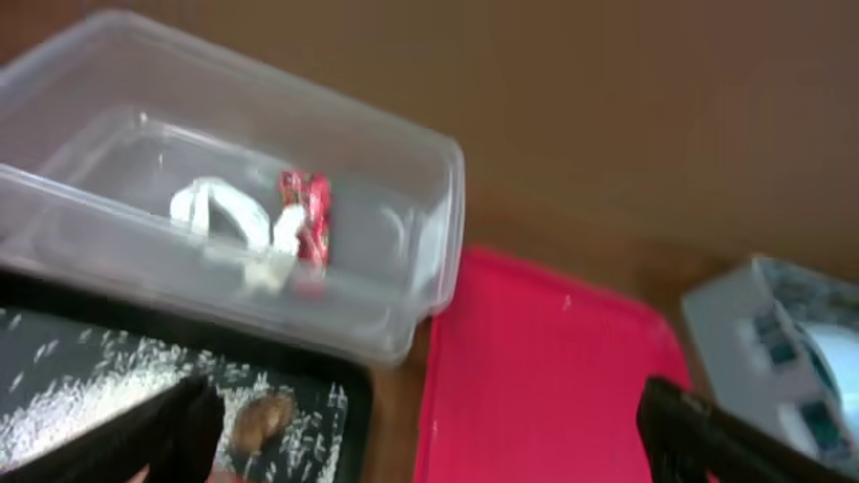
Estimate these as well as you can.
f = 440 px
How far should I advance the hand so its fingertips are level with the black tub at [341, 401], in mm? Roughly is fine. 173 mm
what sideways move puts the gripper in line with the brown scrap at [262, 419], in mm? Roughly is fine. 111 mm to the left
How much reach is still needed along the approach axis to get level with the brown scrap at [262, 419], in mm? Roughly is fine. 136 mm
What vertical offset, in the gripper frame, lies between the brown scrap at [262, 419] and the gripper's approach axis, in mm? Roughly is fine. 160 mm down
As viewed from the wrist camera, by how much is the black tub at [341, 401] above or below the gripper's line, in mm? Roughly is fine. 182 mm down
